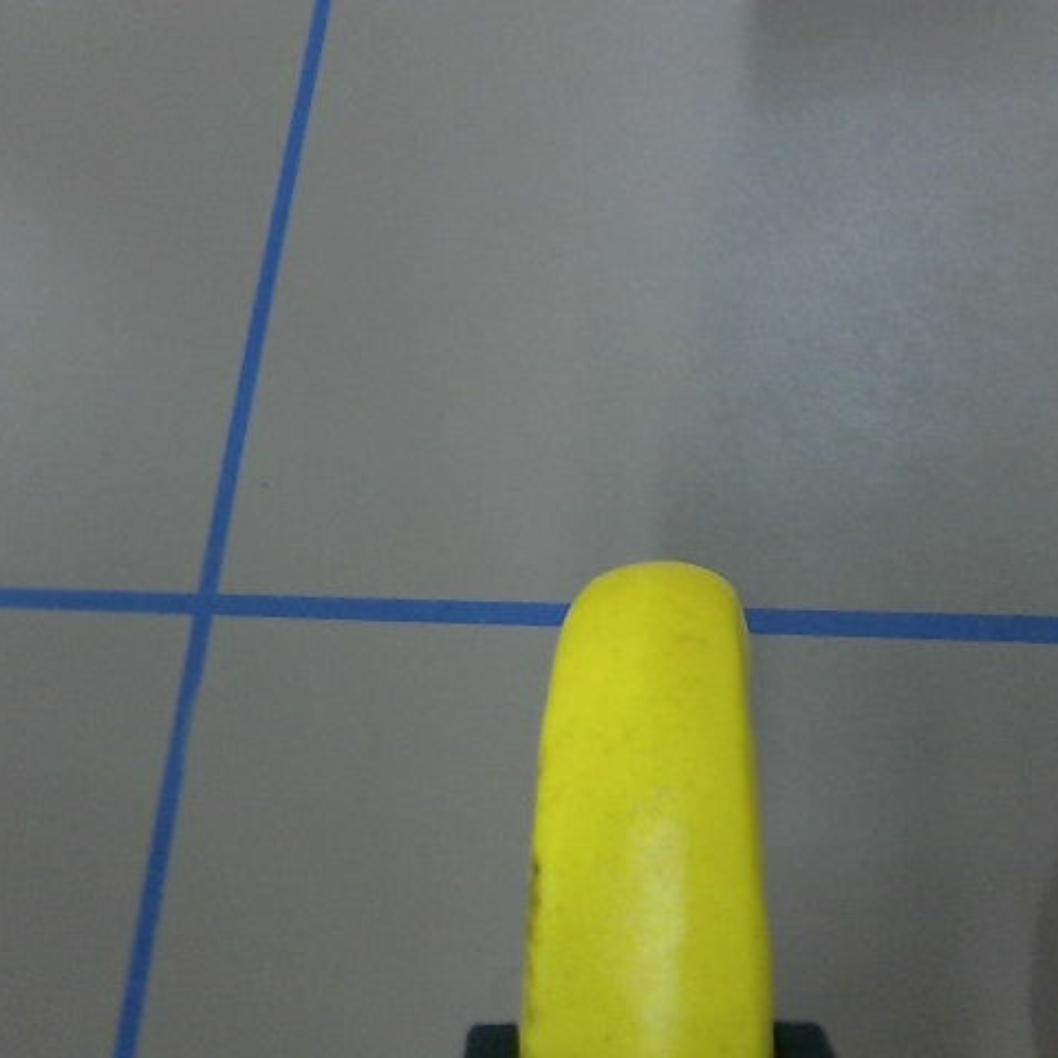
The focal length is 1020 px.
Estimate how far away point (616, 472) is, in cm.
43.5
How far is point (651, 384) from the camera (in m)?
0.44
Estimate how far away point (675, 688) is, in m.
0.17
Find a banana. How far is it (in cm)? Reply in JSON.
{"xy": [646, 924], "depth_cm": 14.3}
